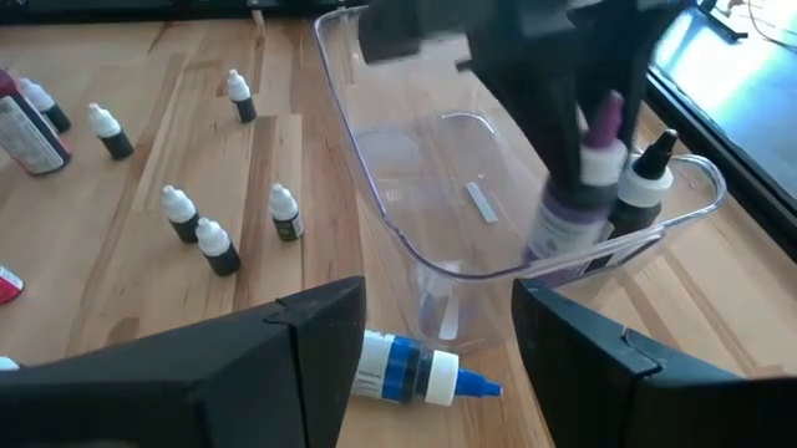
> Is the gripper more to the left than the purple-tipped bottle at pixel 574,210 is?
yes
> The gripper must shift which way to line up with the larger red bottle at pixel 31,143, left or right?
left
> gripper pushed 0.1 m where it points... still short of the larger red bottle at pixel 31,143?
yes
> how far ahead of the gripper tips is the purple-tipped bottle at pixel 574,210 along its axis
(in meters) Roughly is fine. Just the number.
0.10
